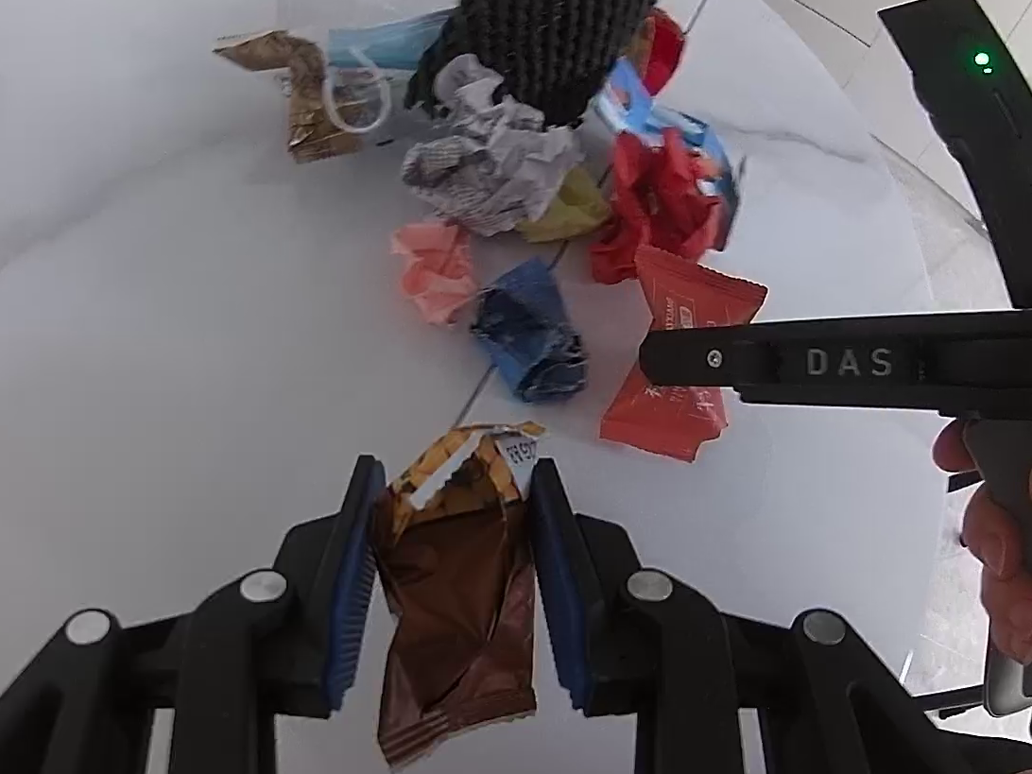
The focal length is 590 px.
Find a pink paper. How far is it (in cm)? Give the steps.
Position in the image: (439, 283)
Endpoints: (400, 278), (472, 266)
Span in pixels = sqrt((472 - 400)^2 + (278 - 266)^2) = 73 px
Physical span: about 2.6 cm
Depth = focal length * physical span / span in pixels = 590 * 2.6 / 73 = 21.0 cm
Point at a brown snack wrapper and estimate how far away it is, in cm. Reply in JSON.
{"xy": [450, 525], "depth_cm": 10.4}
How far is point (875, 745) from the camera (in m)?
0.04
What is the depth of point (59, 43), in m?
0.30
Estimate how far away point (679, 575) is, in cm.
18.2
